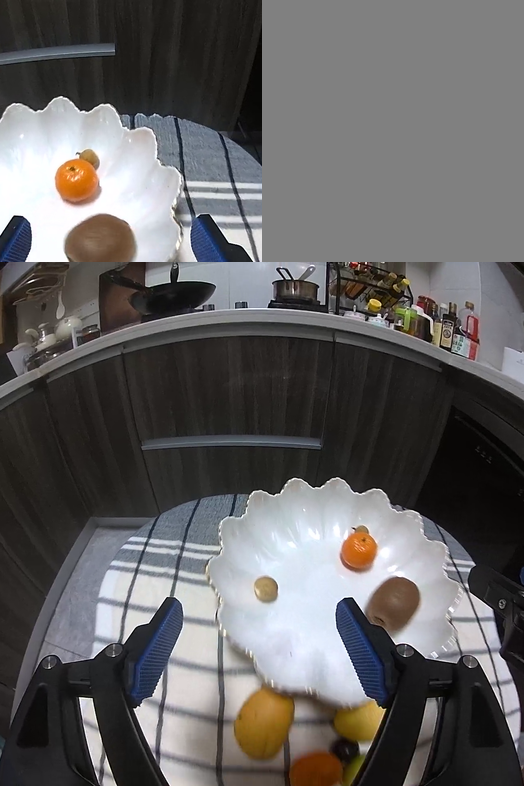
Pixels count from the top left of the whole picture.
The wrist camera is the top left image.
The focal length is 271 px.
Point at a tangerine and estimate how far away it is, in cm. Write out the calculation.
Pixel: (76, 180)
Endpoints: (72, 159), (81, 204)
Span in the image = √((81 − 72)² + (204 − 159)²) = 46 px
Real span ≈ 4.9 cm
Depth = focal length × real span ÷ span in the image = 271 × 4.9 ÷ 46 = 28.9 cm
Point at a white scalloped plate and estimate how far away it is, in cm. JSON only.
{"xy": [1, 178], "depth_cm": 32.0}
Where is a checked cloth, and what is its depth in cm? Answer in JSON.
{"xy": [229, 221], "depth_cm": 27.7}
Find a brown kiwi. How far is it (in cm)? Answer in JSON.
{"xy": [101, 247], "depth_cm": 21.5}
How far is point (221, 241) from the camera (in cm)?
9.2
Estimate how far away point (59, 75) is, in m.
0.761
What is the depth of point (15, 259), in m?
0.097
